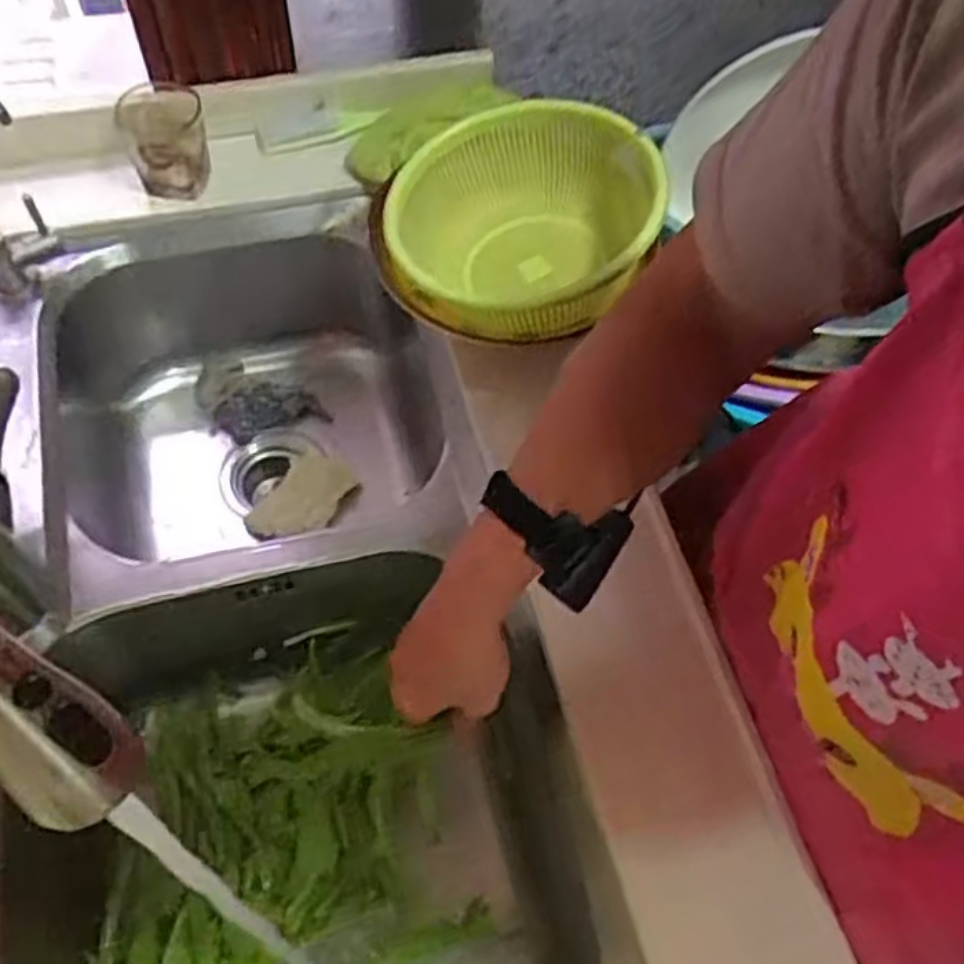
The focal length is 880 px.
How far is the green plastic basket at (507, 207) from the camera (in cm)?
69.1
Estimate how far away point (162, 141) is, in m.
0.742
